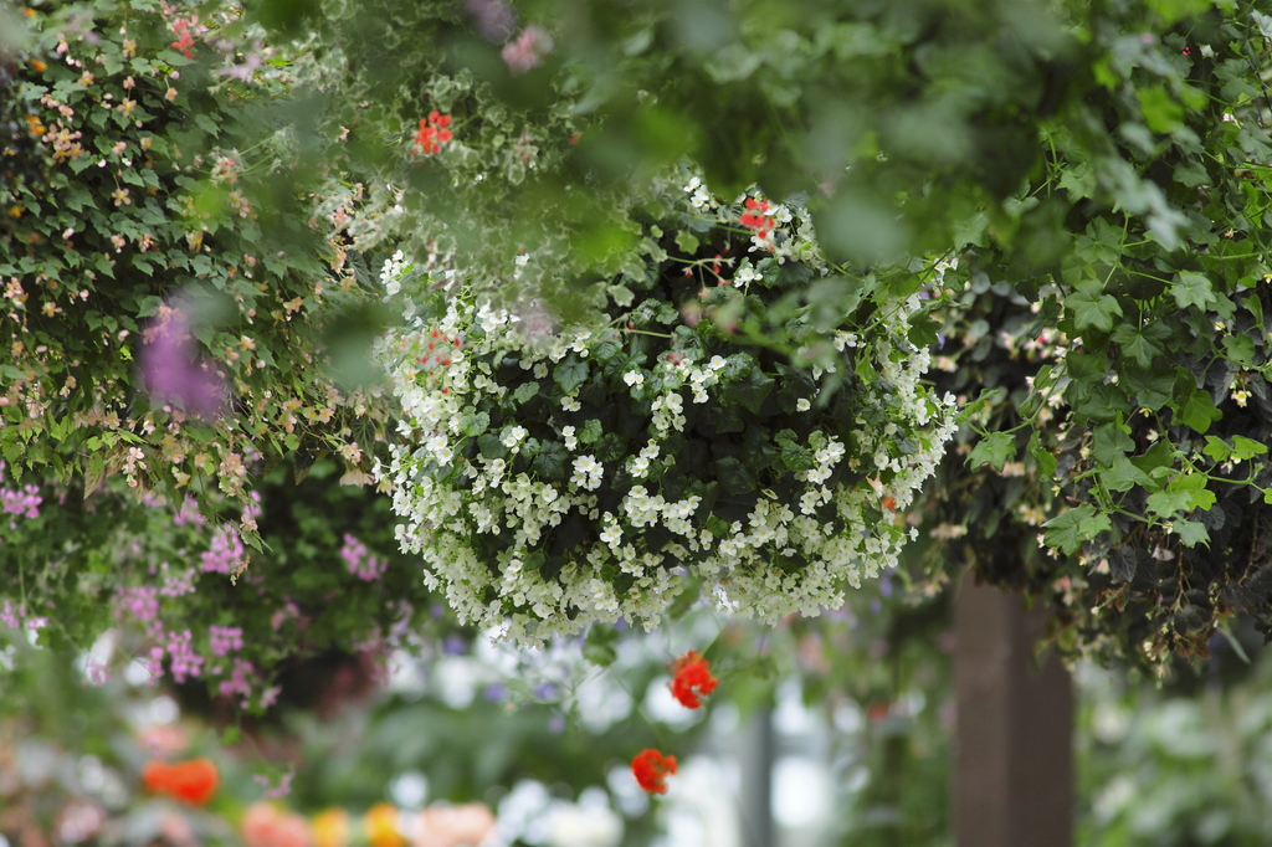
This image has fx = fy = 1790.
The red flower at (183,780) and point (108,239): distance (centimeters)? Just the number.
139
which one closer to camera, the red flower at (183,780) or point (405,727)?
red flower at (183,780)
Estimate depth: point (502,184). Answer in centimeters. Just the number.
108
